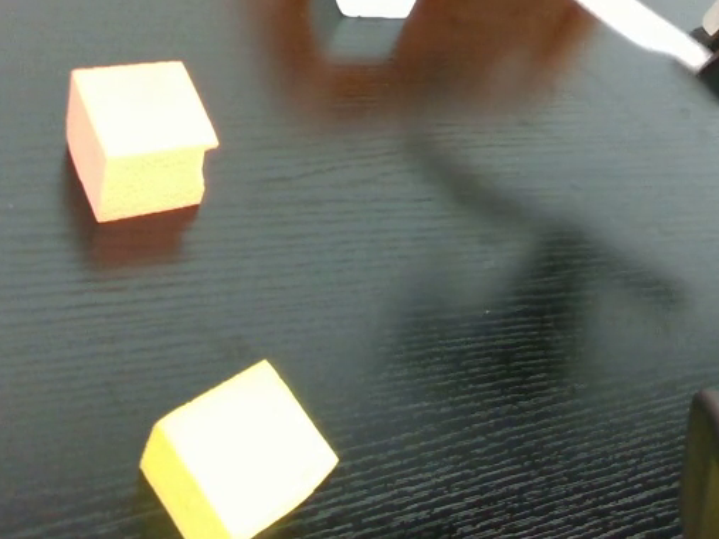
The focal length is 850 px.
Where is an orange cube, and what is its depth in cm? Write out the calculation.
Pixel: (139, 132)
Edge pixels: (129, 66), (155, 211)
Apparent span = √((155 - 129)² + (211 - 66)²) = 147 px
Physical span ≈ 5.0 cm
Distance from the camera = focal length × physical span / apparent span = 850 × 5.0 / 147 = 28.9 cm
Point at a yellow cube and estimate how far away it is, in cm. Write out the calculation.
Pixel: (237, 457)
Edge pixels: (165, 507), (303, 411)
Apparent span = √((303 - 165)² + (507 - 411)²) = 168 px
Physical span ≈ 4.7 cm
Distance from the camera = focal length × physical span / apparent span = 850 × 4.7 / 168 = 23.8 cm
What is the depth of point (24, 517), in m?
0.24
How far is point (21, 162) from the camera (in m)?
0.30
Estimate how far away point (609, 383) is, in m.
0.34
